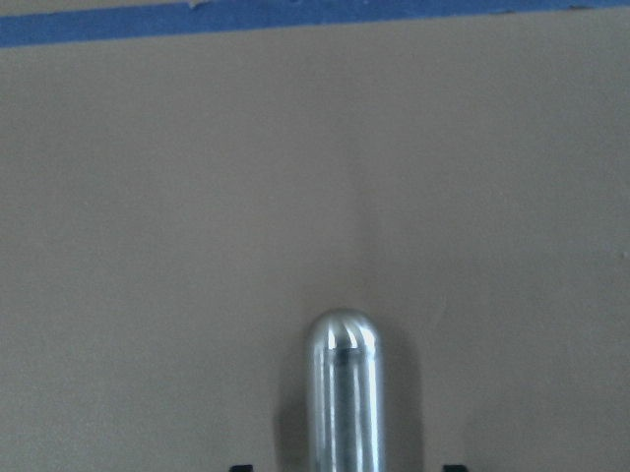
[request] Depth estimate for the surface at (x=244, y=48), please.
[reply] 145 mm
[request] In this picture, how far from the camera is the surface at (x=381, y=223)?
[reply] 150 mm
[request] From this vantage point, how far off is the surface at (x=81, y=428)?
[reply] 161 mm
